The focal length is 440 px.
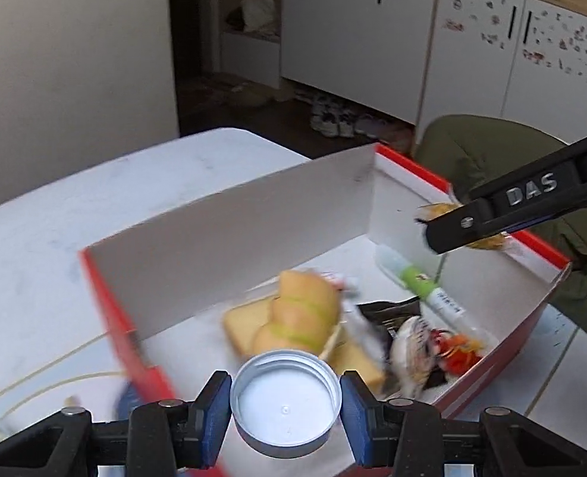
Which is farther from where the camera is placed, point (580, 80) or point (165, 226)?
point (580, 80)

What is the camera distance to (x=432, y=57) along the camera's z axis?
1.885 metres

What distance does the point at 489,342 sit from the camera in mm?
353

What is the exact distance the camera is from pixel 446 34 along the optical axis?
1.781 metres

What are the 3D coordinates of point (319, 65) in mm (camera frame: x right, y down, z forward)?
(147, -992, 2412)

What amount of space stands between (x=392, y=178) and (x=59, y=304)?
1.080 ft

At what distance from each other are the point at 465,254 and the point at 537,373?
123mm

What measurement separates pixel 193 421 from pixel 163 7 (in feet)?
4.444

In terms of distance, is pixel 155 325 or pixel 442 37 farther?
pixel 442 37

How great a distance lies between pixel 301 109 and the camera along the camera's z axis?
2.727 m

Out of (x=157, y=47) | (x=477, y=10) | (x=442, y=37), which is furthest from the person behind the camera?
(x=442, y=37)

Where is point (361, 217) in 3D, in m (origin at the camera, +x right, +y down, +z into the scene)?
(0.069, -0.021, 0.445)

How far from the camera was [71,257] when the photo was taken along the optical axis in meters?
0.423

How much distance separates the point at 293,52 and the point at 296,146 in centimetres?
66.5

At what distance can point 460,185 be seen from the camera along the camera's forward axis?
709mm

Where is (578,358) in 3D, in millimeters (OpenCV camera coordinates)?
(267, 106, 342)

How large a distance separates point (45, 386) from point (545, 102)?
1907mm

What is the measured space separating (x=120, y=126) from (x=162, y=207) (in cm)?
91.4

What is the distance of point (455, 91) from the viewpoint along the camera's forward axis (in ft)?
6.159

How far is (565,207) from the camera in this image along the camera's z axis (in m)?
0.136

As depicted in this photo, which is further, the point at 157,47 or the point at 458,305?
the point at 157,47

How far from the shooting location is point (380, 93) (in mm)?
2197

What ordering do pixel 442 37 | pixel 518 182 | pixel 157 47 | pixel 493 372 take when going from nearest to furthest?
pixel 518 182 → pixel 493 372 → pixel 157 47 → pixel 442 37
